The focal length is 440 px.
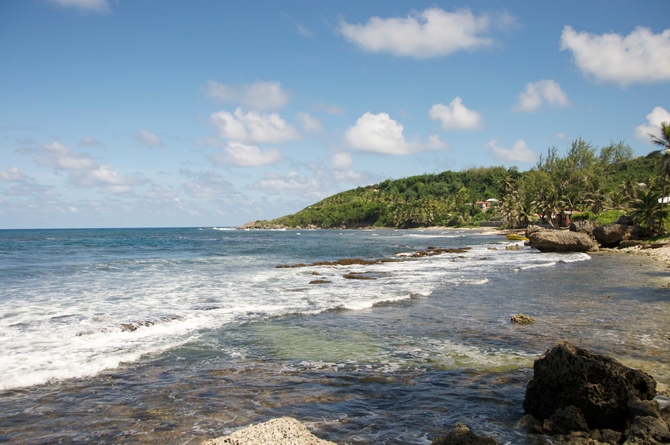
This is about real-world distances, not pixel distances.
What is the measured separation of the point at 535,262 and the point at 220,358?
27.8 meters

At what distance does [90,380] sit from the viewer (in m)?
7.78

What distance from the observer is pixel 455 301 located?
15.7 meters

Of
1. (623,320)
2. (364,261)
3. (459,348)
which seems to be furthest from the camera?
(364,261)

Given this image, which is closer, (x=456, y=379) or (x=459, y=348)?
(x=456, y=379)

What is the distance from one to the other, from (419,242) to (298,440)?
63483 millimetres

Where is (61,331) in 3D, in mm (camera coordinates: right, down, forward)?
(-7120, 2838, 11406)

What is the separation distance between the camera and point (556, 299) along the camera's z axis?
52.1 feet

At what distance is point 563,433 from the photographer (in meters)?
5.42

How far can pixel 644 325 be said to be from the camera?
36.8 feet

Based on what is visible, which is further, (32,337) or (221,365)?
(32,337)

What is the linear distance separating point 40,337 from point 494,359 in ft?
34.9

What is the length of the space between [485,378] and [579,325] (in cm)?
544

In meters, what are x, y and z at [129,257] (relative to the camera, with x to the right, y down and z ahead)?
(-18.53, 3.16, 39.50)

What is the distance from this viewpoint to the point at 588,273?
78.8 ft

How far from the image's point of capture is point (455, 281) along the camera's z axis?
21.4 meters

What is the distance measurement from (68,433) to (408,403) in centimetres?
464

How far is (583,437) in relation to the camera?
5.27m

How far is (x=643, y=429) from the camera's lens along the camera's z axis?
16.1ft

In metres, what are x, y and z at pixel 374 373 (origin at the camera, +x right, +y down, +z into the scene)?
(0.72, 2.76, 8.00)

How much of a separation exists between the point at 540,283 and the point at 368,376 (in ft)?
51.0

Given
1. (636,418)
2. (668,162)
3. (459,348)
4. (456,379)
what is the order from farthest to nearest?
(668,162)
(459,348)
(456,379)
(636,418)

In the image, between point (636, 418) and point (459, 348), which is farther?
point (459, 348)
